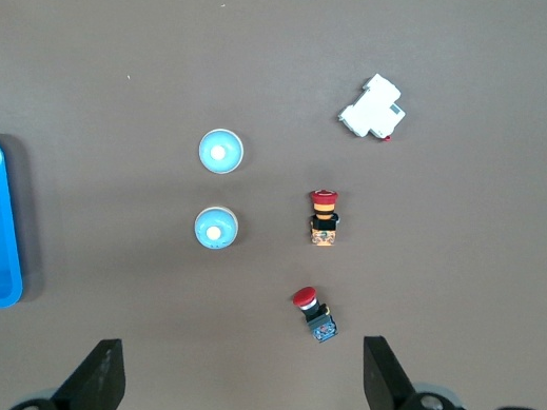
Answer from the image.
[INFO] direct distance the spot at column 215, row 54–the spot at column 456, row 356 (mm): 592
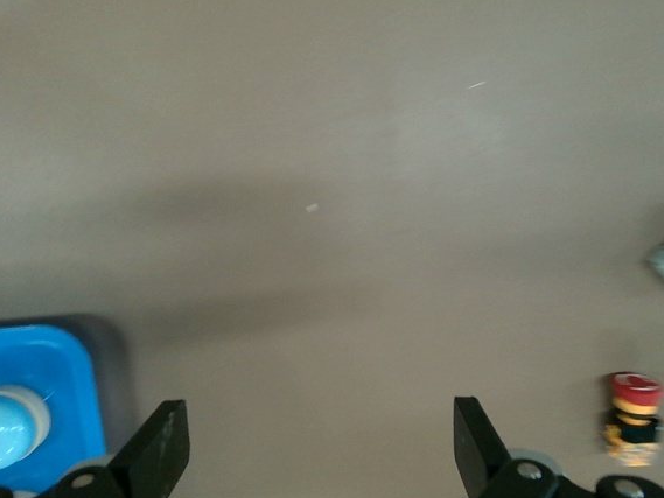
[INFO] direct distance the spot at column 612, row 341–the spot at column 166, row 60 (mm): 450
